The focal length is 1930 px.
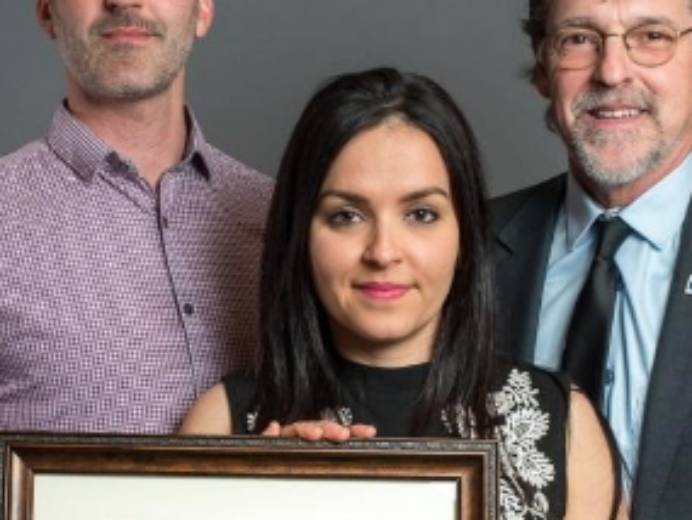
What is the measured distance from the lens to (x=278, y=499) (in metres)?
2.51

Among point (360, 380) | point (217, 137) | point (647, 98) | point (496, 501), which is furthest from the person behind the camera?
point (217, 137)

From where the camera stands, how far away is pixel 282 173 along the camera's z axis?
9.78 ft

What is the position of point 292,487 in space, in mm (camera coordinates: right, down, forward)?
(-69, 297, 2512)

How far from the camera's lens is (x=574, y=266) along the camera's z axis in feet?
11.5

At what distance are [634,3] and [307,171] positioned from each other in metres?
0.88

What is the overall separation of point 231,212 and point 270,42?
1239mm

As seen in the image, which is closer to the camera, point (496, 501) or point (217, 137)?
point (496, 501)

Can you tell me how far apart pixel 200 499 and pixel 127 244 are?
1227 millimetres

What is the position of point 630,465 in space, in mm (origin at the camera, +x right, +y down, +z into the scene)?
(478, 346, 3272)

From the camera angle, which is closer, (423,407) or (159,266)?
(423,407)

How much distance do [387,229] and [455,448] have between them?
487 millimetres

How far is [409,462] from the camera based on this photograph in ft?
8.23

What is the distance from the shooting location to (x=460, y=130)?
9.75ft

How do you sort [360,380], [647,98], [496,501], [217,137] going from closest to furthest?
[496,501], [360,380], [647,98], [217,137]

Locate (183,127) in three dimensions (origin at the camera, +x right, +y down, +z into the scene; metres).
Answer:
(-0.33, -0.27, 3.88)

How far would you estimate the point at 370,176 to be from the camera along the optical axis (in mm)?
2908

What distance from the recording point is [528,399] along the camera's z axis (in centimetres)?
293

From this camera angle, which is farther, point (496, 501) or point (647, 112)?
point (647, 112)

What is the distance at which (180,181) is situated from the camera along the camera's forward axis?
3747mm

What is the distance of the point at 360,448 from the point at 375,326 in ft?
1.29

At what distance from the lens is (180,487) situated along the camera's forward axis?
2.50 m

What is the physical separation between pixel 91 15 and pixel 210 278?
0.57 meters
